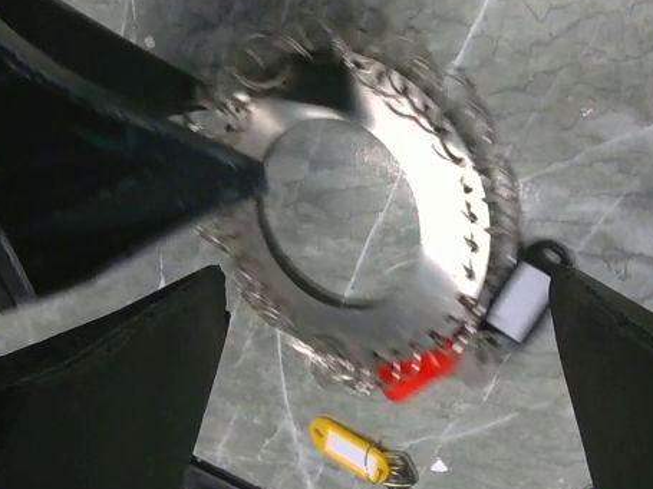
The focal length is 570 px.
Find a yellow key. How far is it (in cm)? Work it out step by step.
Pixel: (346, 448)
Endpoints: (312, 425), (388, 474)
Size in the image = √((388 − 312)² + (474 − 425)²) = 90 px
Real size ≈ 4.8 cm
Depth = focal length × real size / size in the image = 570 × 4.8 / 90 = 30.4 cm
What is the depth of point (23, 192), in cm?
14.7
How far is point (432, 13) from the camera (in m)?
0.203
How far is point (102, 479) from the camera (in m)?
0.090
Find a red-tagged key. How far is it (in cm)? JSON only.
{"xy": [401, 383], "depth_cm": 26.0}
